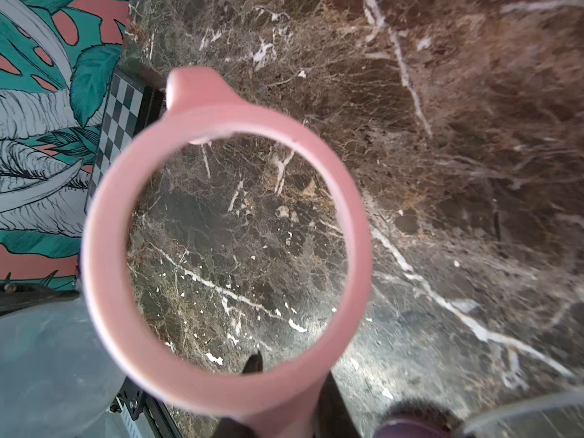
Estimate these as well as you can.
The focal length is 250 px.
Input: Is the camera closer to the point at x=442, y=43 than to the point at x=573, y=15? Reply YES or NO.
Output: NO
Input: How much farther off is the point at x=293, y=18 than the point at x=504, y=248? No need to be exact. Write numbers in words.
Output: ninety-one millimetres
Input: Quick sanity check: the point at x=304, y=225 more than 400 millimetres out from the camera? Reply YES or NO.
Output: NO
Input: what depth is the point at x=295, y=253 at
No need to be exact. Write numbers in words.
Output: two hundred thirty-two millimetres
